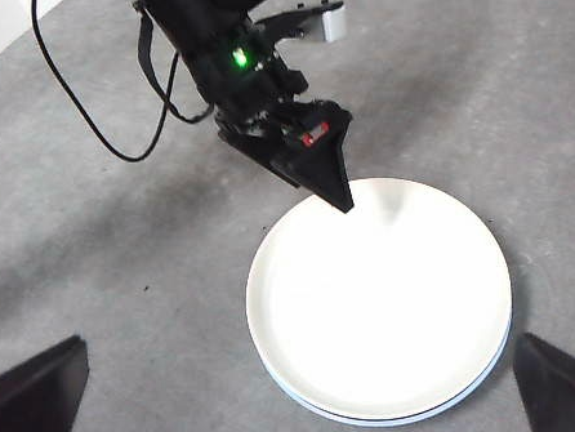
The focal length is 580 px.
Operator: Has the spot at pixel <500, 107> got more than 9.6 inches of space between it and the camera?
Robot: yes
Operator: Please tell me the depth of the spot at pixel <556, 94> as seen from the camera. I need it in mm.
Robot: about 570 millimetres
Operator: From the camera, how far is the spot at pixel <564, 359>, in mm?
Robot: about 106 millimetres
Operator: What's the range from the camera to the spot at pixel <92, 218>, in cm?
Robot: about 60.6 centimetres
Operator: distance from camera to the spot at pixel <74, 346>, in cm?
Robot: about 11.9 centimetres
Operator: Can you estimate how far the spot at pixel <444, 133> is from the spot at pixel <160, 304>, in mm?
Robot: about 317 millimetres
